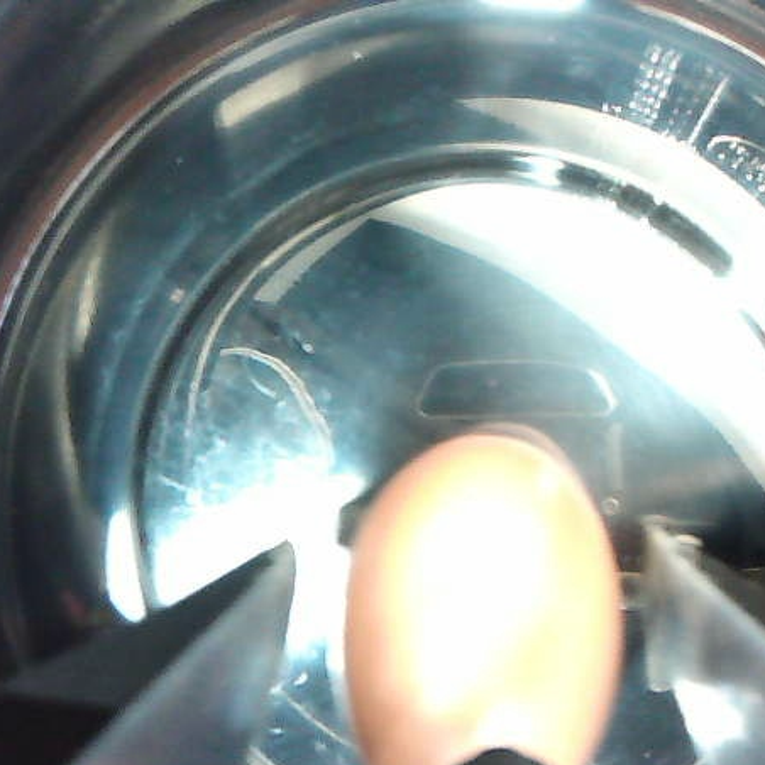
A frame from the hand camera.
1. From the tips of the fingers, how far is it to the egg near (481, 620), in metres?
I estimate 0.04 m.
